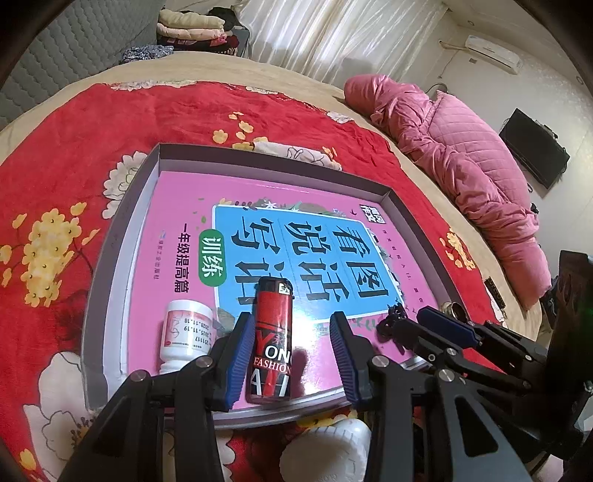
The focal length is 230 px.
Could you figure out which of the lighter at (271,340) and the spot at (179,338) is farther away? -> the lighter at (271,340)
i need the depth for the spot at (128,271) -> 12 cm
Which is the more faraway one, the spot at (214,78) or the spot at (430,384)? -> the spot at (214,78)
